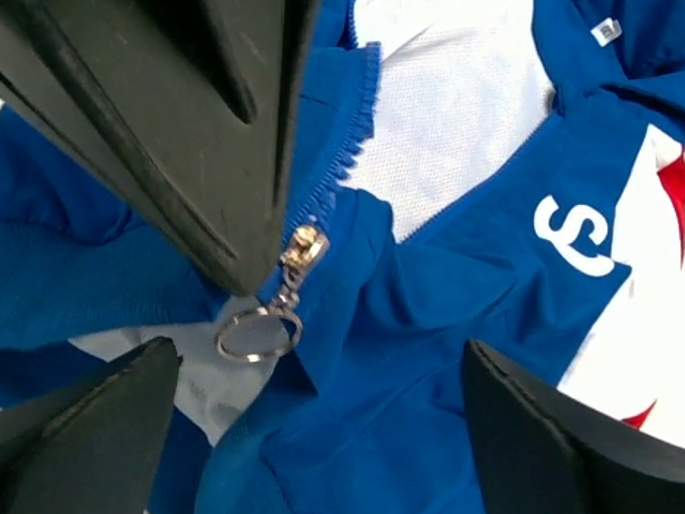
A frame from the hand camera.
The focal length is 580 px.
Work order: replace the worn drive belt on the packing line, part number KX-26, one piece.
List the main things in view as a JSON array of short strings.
["blue and white garment", "zipper", "metal ring", "dark gripper fingers"]
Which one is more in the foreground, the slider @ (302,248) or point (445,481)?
slider @ (302,248)
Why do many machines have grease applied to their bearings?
Grease reduces friction and wear between the moving parts of the bearing.
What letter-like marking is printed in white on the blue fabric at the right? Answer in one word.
S
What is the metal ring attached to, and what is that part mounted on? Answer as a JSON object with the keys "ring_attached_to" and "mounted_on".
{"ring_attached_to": "zipper slider", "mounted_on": "zipper of the blue garment"}
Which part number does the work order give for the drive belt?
The work order gives the part number KX-26.
